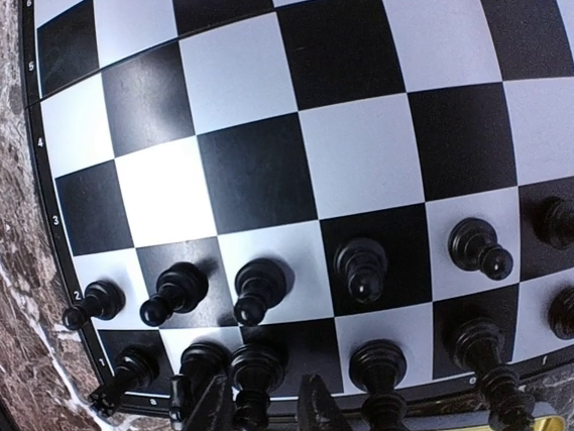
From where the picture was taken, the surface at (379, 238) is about 9.9 centimetres away.
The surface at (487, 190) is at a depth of 9.1 centimetres.
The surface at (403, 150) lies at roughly 9.3 centimetres from the camera.
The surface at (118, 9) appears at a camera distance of 9.5 centimetres.
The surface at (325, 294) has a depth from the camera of 10.4 centimetres.
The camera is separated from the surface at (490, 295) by 9.7 centimetres.
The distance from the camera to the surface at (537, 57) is 8.1 centimetres.
